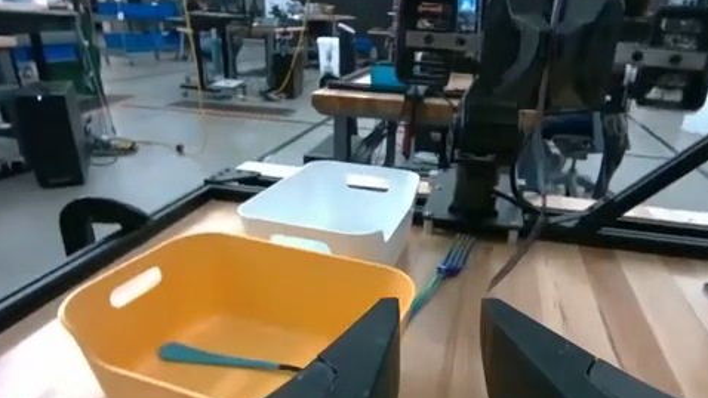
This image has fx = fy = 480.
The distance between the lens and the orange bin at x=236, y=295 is 40.6 cm.
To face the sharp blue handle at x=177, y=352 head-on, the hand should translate 18.4 cm left and 15.4 cm down.
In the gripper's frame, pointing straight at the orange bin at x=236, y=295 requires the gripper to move down.
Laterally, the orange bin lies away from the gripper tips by 15.1 cm left.
